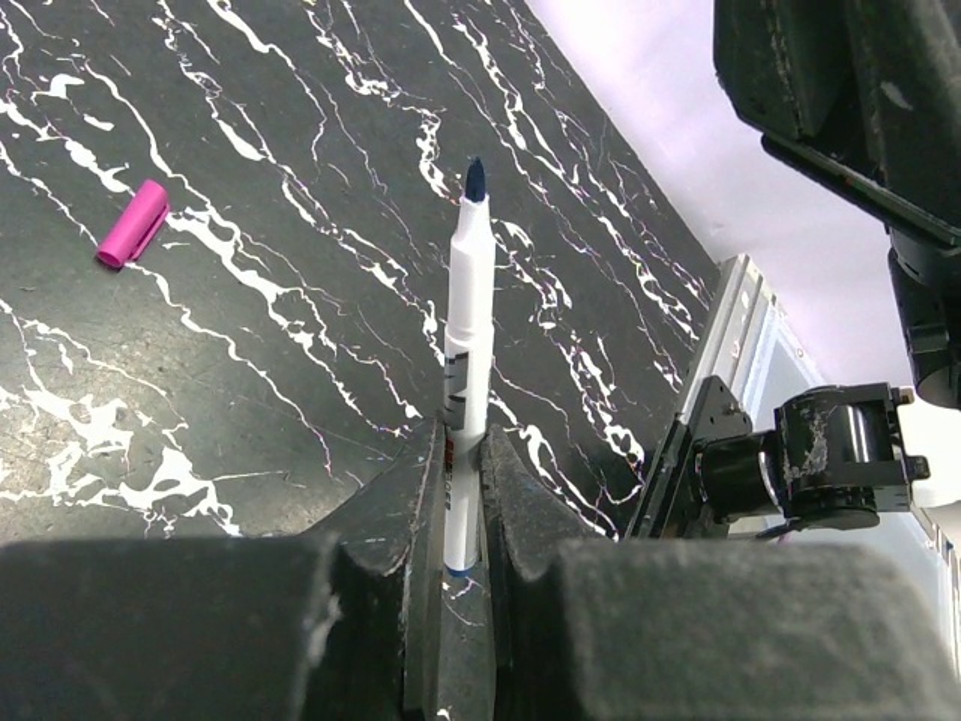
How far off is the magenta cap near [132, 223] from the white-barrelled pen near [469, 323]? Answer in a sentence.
From the white-barrelled pen near [469, 323] to the magenta cap near [132, 223] it is 8.0 in.
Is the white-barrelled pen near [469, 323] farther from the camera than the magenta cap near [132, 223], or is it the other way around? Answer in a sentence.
In this photo, of the white-barrelled pen near [469, 323] and the magenta cap near [132, 223], the more distant one is the magenta cap.
